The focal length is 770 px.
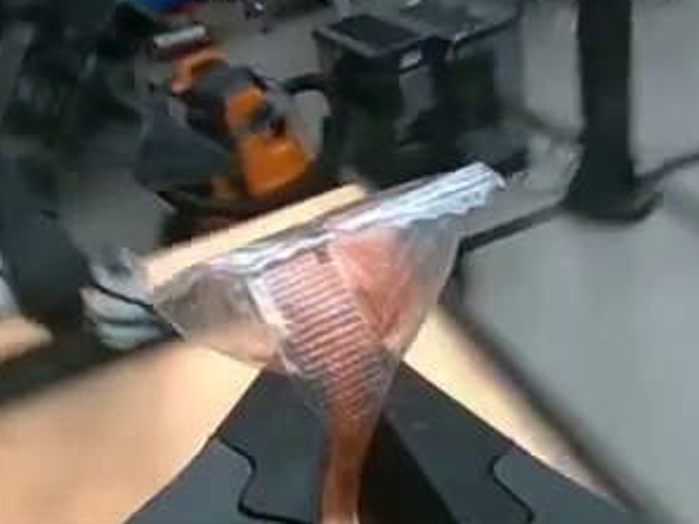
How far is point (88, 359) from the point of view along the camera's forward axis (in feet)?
2.672

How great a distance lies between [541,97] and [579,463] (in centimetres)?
262.4

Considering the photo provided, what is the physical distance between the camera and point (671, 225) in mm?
2263

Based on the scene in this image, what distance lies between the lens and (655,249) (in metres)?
2.186

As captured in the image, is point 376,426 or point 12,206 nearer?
point 376,426

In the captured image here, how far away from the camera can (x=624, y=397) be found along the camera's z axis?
177.0 centimetres

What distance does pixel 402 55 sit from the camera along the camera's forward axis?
237.3 cm

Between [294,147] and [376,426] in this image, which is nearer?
[376,426]

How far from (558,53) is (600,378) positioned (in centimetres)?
193.4

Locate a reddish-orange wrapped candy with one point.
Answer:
[327, 296]

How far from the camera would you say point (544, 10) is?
3776 mm

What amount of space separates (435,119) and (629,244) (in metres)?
0.702

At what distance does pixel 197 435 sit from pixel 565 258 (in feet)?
5.571

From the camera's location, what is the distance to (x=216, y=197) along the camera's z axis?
7.706ft

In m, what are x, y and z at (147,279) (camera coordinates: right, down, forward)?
(-0.251, 0.022, 0.929)

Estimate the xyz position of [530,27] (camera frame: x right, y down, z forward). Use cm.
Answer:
(83.3, -110.1, 364.7)

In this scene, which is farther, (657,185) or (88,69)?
(657,185)

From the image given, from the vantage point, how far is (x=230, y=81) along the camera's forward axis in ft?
7.632
